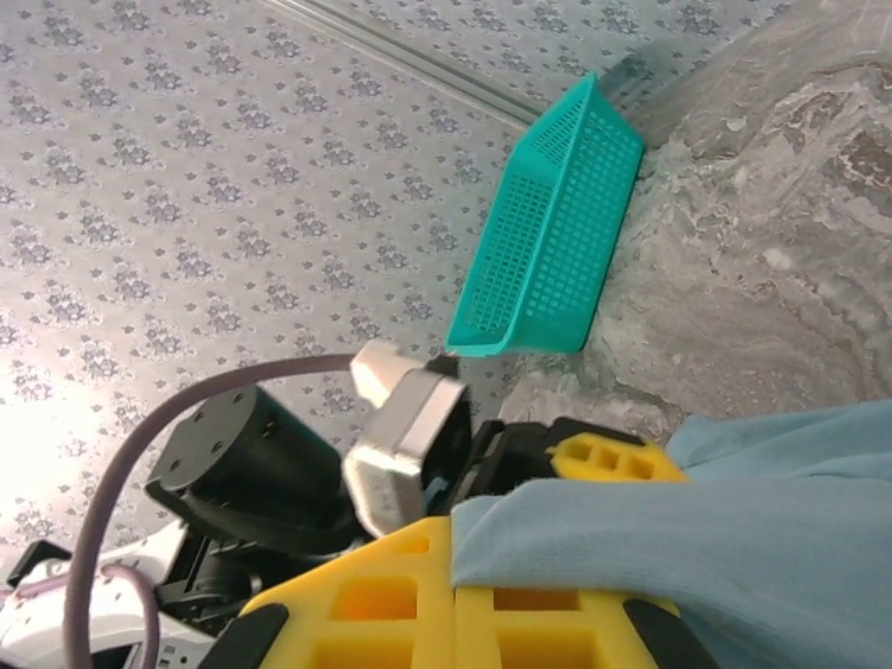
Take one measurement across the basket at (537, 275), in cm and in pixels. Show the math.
True span ≈ 31.0 cm
Edges: (512, 350), (598, 92)
Span in pixels = √((598 - 512)² + (350 - 92)²) = 272 px
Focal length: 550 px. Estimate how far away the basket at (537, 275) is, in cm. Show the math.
Distance from the camera = focal length · true span / span in pixels = 550 · 31.0 / 272 = 62.7 cm
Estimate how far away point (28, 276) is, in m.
0.719
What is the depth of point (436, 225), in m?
0.851
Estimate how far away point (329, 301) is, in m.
0.813
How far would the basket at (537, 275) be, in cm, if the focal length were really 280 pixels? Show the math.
Distance from the camera = focal length · true span / span in pixels = 280 · 31.0 / 272 = 31.9 cm
